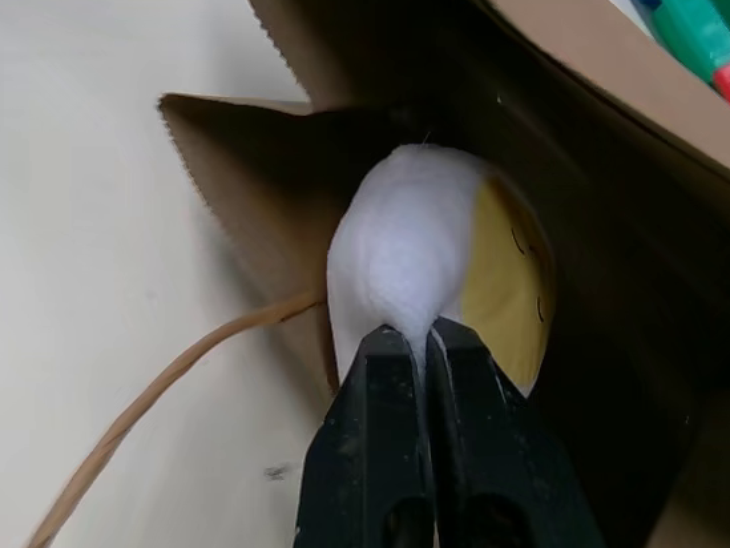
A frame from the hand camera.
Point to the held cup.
No held cup in view
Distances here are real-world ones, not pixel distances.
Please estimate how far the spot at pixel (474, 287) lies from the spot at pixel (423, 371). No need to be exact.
4 cm
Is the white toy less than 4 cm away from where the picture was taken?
No
